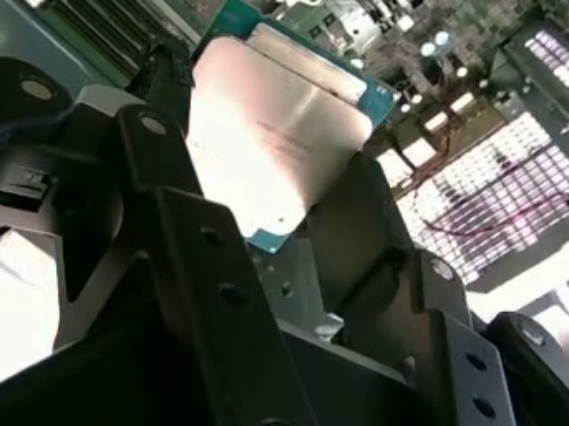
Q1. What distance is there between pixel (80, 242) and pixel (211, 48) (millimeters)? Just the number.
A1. 54

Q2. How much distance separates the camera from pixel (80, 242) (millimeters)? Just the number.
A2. 106

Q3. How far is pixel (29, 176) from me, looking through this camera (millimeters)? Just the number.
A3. 100

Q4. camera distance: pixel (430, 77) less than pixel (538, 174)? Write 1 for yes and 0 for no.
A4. 0

